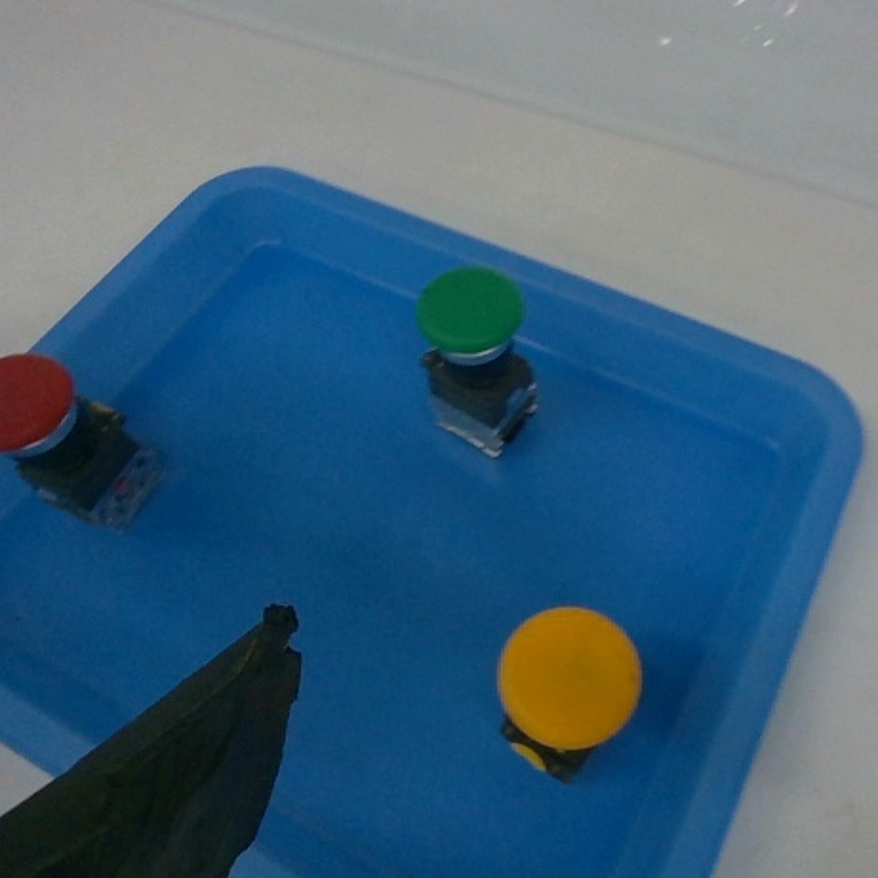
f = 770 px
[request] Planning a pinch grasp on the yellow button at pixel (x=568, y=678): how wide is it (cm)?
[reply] I'd estimate 4.1 cm.
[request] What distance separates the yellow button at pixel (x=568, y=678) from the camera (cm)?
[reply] It's about 21.8 cm away.
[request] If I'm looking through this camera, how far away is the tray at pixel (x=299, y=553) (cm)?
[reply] 32.0 cm from the camera.
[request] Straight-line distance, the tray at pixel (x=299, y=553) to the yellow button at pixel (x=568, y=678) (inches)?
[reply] The distance is about 5.9 in.
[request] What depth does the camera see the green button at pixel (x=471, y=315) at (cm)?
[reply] 28.4 cm.
